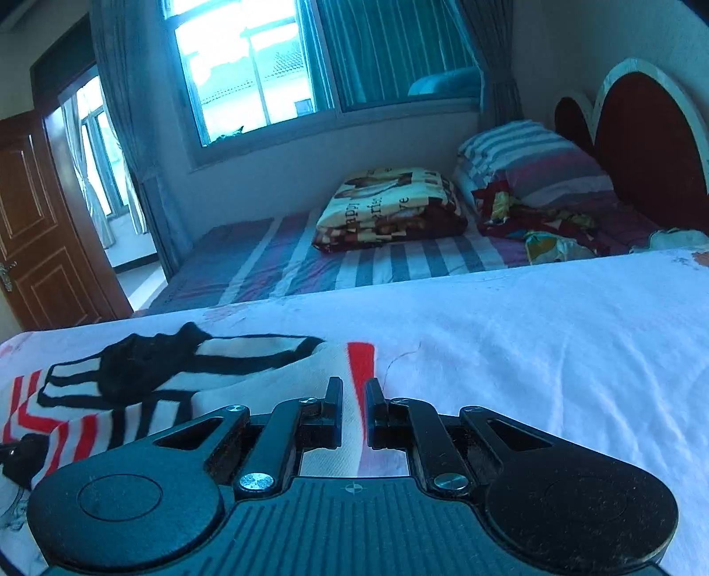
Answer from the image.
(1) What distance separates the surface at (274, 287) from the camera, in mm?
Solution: About 1003 millimeters.
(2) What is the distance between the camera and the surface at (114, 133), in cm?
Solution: About 125.2 centimeters.
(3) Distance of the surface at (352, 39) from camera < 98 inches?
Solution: Yes.
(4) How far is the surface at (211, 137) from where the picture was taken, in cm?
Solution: About 160.2 centimeters.
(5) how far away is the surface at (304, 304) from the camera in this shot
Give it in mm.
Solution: About 326 millimeters.
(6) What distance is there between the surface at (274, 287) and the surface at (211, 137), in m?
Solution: About 1.247 meters.
